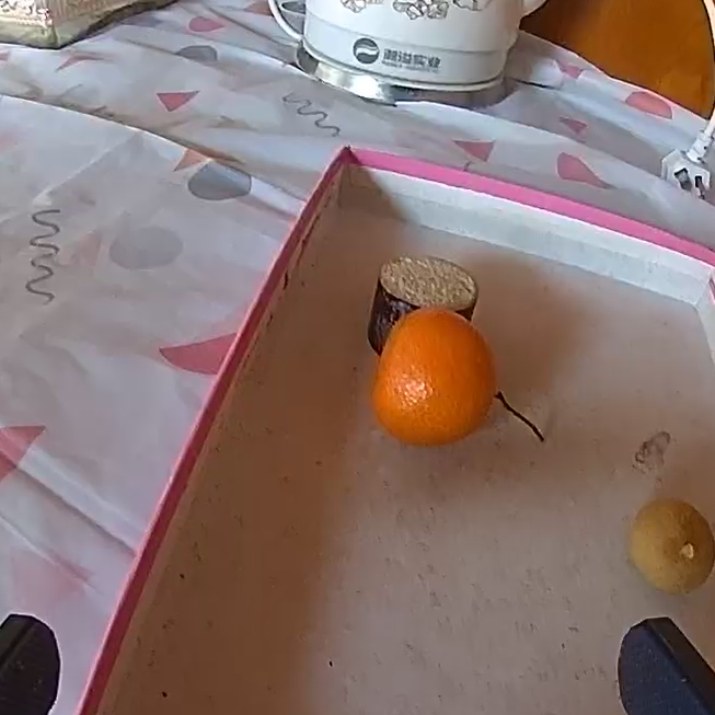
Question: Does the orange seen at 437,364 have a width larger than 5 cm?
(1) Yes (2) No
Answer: 2

